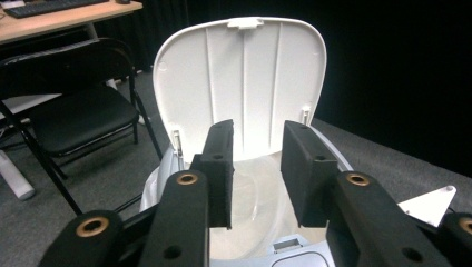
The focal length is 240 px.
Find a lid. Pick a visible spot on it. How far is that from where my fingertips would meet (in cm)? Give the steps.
Where the fingertips would meet: at (256, 149), depth ≈ 11.4 cm
Lid: at (239, 67), depth ≈ 22.5 cm
Forward = object depth - fingertip depth = 22.5 - 11.4 = 11.1 cm
Right of the fingertips ≈ -0.6 cm
Down from the fingertips ≈ -6.9 cm
Distance = √(forward² + right² + down²) = √(11.1² + (-0.6)² + (-6.9)²) = 13.1 cm
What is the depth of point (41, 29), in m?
0.953
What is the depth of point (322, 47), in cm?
23.4
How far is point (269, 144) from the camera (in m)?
0.288
